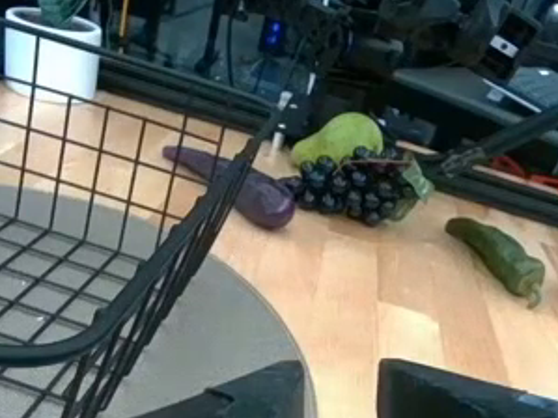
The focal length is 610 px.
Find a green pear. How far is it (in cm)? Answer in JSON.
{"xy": [348, 133], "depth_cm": 64.6}
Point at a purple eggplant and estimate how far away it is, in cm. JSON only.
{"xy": [265, 202], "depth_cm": 53.5}
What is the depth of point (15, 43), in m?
0.614
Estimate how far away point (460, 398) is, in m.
0.071
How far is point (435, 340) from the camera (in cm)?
47.1
